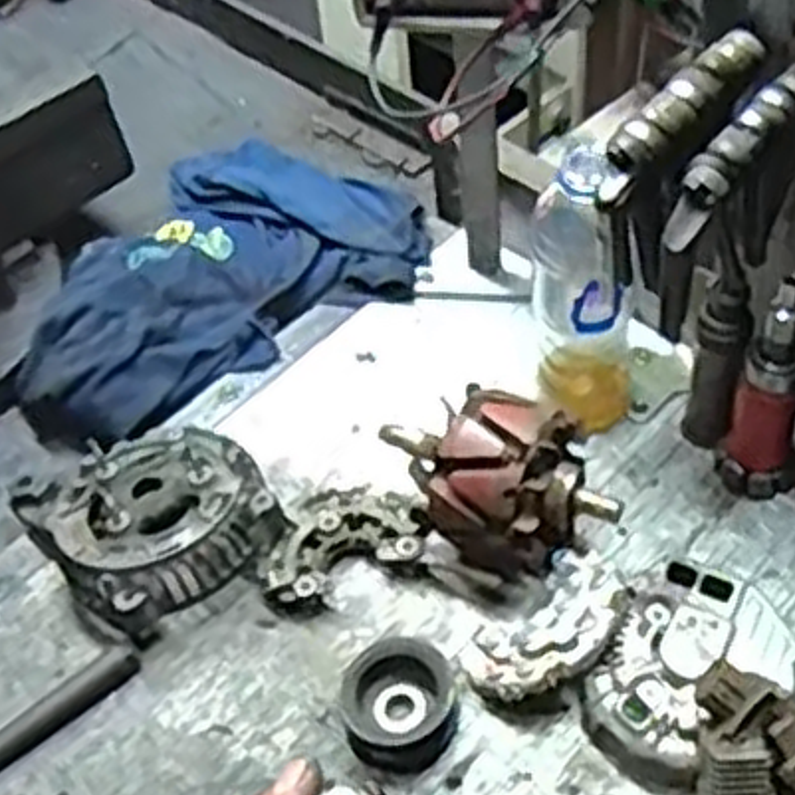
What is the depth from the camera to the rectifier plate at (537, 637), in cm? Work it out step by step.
Edges: (478, 695), (620, 577)
Actual size across the line of sight ≈ 10.0 cm
Size in pixels = √((620 - 478)² + (695 - 577)²) = 185 px
Focal length ≈ 1250 px
Depth = focal length · actual size / size in pixels = 1250 · 10.0 / 185 = 67.6 cm
